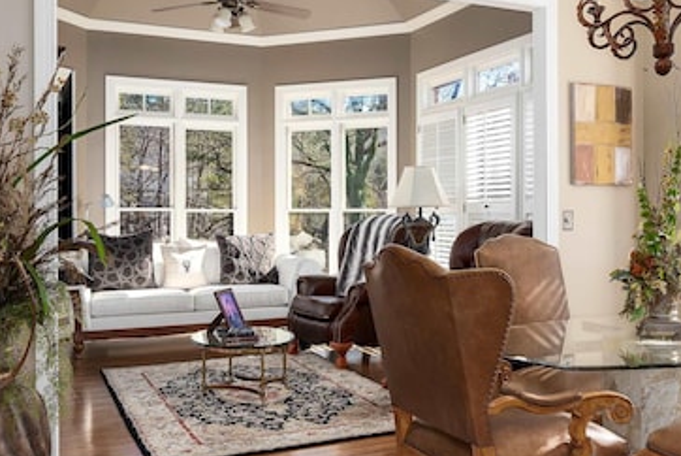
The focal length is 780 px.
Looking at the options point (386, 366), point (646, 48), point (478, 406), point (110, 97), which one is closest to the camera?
point (478, 406)

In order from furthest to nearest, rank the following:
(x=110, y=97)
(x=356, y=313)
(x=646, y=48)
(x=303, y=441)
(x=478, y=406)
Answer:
(x=110, y=97) > (x=356, y=313) > (x=646, y=48) > (x=303, y=441) > (x=478, y=406)

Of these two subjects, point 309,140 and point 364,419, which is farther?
point 309,140

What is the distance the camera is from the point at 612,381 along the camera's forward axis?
264 cm

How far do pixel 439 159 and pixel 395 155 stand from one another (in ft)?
2.51

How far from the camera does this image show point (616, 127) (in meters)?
4.79

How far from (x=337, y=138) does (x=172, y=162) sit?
69.2 inches

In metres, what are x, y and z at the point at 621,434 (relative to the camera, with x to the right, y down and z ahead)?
(0.99, 0.73, 2.68)

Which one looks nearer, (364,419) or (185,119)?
(364,419)

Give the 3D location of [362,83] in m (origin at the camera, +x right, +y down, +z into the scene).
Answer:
(0.23, -1.51, 8.18)

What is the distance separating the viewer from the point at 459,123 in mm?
6992

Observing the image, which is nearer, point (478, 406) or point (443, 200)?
point (478, 406)

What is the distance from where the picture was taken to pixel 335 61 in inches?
326

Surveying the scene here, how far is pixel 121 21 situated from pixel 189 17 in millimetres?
679

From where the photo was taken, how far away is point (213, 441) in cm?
415

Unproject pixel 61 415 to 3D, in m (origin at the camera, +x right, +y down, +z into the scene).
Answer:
(-1.00, 0.68, 2.95)

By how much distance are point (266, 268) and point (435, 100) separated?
2.30m

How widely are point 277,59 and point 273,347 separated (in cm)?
448

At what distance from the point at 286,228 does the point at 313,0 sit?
95.5 inches

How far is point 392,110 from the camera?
8050 mm

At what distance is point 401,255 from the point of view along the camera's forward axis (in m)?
2.31

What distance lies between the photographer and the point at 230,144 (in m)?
8.65

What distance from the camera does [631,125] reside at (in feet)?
15.9
